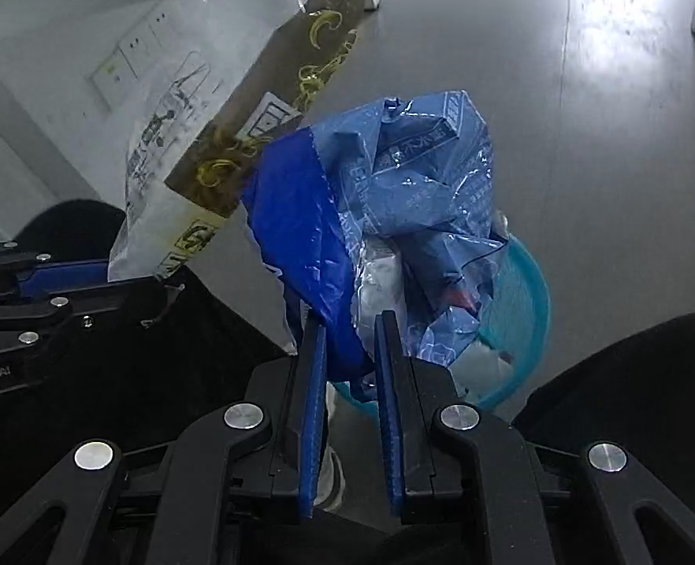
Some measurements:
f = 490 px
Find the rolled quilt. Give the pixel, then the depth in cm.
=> I don't see any rolled quilt in this image.
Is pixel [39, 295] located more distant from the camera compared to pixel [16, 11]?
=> Nope
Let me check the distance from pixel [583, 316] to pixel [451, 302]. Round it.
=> Best guess: 68 centimetres.
